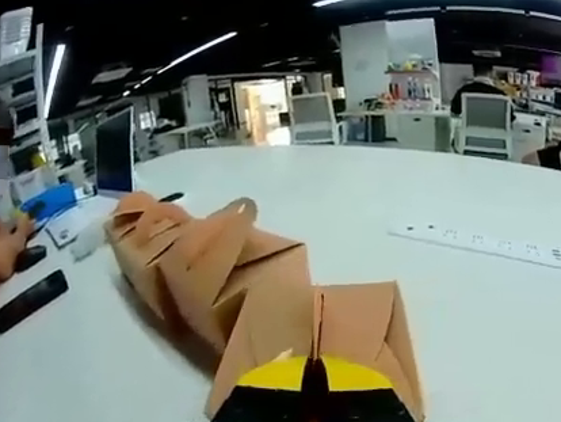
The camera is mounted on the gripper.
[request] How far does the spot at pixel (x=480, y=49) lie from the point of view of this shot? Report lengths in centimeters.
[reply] The spot at pixel (x=480, y=49) sits about 389 cm away.
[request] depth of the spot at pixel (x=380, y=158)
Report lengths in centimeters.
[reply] Close to 83 cm.
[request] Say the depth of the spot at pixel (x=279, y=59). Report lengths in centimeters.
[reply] The depth is 527 cm.
